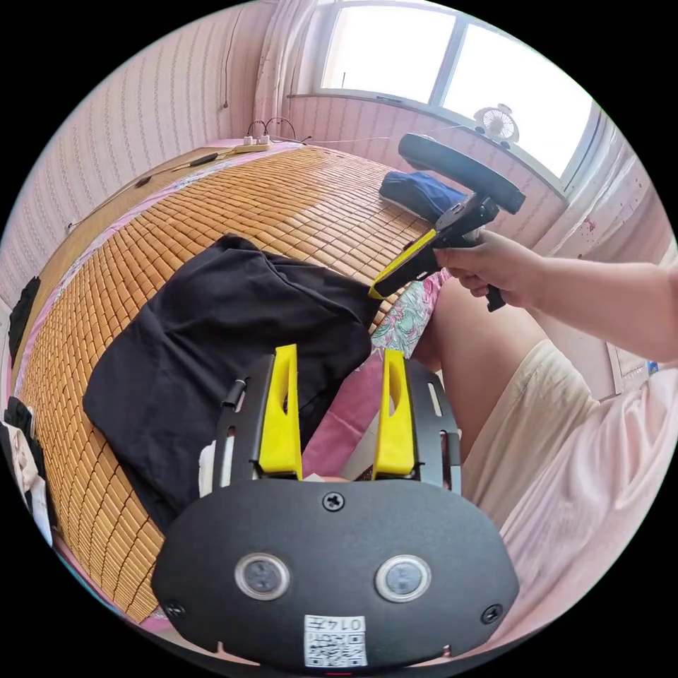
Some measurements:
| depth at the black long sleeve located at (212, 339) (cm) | 21 |
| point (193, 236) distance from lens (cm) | 32 |
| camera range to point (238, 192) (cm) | 42 |
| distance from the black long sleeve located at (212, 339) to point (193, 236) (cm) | 31 |
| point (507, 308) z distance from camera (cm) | 24 |
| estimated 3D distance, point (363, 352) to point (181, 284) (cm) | 27 |
